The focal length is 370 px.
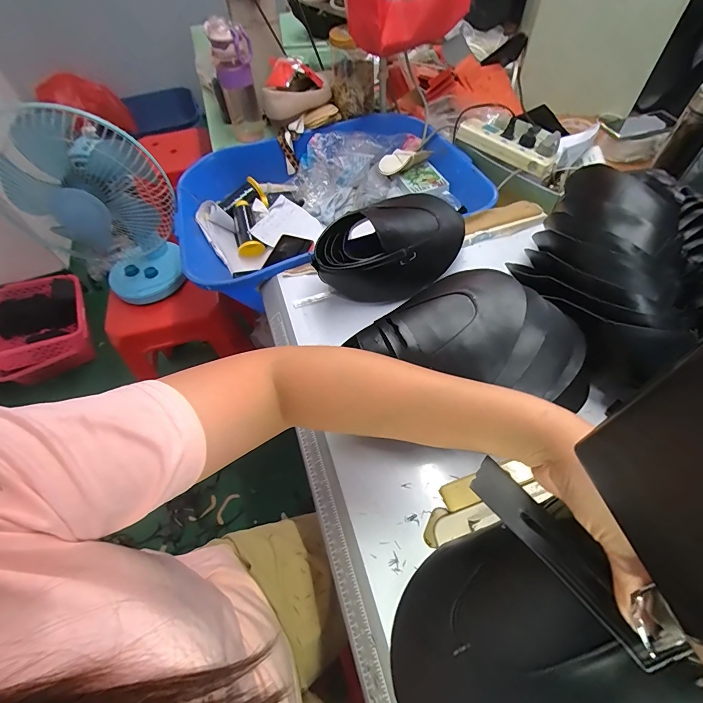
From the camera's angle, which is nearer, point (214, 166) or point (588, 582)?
point (588, 582)

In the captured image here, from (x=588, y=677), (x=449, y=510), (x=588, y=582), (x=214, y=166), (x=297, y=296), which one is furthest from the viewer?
(x=214, y=166)

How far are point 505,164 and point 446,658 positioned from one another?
853 mm

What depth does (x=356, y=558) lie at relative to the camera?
1.296 feet

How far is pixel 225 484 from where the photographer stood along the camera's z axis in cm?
118.1

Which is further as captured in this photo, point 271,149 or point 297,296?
point 271,149

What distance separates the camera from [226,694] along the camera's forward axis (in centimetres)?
23.3

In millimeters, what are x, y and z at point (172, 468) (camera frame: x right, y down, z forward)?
(-114, 75, 234)

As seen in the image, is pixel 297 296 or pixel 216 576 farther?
pixel 297 296

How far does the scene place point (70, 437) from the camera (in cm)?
20.0

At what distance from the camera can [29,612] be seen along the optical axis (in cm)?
16.7

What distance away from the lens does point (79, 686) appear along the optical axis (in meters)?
0.169

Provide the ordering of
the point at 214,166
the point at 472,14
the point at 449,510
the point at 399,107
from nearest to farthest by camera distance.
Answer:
the point at 449,510
the point at 214,166
the point at 399,107
the point at 472,14

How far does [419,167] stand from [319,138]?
26.5cm

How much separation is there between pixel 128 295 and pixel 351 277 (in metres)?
0.710

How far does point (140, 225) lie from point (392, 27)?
684 mm

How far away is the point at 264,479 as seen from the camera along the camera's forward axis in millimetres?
1186

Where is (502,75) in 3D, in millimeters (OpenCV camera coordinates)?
(426, -780, 1039)

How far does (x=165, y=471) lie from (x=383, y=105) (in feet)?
3.615

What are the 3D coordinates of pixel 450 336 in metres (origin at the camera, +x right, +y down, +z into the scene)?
(0.103, -0.016, 0.383)

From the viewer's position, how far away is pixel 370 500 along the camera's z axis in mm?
424

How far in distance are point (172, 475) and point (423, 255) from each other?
0.464 metres

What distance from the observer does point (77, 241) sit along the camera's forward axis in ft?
2.830
